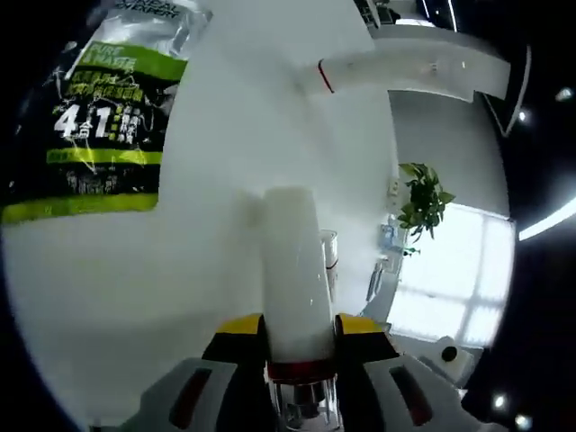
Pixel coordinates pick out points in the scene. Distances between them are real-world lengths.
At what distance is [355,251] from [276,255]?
15.23 inches

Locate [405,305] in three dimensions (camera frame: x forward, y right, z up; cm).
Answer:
(189.6, 131.9, -93.5)

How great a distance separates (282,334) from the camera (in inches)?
3.50

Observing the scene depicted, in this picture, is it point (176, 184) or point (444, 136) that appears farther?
point (444, 136)

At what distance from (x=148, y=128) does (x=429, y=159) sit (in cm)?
282.4

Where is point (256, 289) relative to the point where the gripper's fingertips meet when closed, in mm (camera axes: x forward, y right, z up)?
(44, -34, -6)

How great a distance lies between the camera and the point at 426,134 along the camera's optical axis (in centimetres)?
202.4

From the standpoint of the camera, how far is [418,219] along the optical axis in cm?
81.6

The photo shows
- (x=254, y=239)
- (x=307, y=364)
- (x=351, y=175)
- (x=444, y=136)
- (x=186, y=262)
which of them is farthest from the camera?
(x=444, y=136)

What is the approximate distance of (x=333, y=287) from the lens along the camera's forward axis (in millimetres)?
260

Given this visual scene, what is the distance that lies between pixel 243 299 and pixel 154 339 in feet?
0.29

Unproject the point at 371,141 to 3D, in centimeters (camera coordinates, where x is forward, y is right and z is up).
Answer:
(45.7, 20.6, 23.8)

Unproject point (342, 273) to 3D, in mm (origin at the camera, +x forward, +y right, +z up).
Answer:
(391, 98, -96)

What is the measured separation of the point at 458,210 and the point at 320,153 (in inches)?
97.93

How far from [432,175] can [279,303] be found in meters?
1.07

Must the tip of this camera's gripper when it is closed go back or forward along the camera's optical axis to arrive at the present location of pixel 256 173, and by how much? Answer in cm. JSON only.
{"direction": "forward", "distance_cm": 2.2}

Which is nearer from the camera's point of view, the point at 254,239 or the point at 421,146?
the point at 254,239

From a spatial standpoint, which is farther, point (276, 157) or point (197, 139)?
point (276, 157)

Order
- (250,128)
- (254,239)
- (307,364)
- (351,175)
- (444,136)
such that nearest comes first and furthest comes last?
(307,364) < (250,128) < (254,239) < (351,175) < (444,136)

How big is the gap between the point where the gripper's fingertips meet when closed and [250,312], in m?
0.07

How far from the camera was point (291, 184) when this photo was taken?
188 millimetres

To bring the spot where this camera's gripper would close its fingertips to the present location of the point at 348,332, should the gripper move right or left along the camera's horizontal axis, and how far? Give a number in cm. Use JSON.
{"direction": "right", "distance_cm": 2.8}

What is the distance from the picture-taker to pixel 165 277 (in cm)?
9.3

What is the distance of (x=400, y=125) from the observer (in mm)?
2237

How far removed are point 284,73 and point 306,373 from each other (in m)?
0.24

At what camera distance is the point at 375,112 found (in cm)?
50.0

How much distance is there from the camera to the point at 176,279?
3.95 inches
